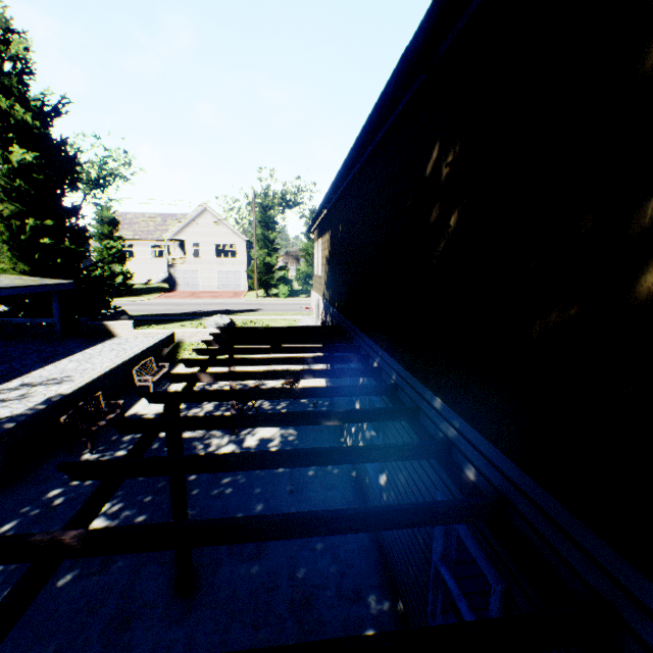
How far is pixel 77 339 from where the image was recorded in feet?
56.2

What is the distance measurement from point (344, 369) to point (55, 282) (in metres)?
17.5

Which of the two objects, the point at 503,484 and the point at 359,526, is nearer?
the point at 359,526

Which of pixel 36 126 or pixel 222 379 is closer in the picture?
pixel 222 379

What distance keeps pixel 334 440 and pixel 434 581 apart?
5.87 meters

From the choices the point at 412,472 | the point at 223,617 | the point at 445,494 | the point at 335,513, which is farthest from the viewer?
the point at 223,617

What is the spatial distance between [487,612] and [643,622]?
432 centimetres

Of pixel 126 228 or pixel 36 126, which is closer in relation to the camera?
pixel 36 126

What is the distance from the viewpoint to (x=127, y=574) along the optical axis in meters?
5.20

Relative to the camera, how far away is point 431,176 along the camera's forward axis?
355 centimetres

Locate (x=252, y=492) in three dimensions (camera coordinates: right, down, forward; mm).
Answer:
(-1616, 3622, 7133)

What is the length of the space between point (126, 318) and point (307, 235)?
2467 cm

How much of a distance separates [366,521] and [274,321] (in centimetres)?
2149

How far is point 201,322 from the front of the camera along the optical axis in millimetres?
21656

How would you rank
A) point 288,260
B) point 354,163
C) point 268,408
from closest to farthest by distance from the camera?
point 354,163
point 268,408
point 288,260

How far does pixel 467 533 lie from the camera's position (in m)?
2.87

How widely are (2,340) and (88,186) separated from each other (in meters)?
48.8

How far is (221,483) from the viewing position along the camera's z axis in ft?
24.4

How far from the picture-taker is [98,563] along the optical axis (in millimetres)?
5395

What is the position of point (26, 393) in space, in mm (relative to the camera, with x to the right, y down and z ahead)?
(-9102, 2024, 9891)

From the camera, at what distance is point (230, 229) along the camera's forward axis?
141ft

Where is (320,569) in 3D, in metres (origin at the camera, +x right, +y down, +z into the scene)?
(-0.09, 3.97, 5.32)

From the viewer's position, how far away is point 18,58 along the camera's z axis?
14836mm
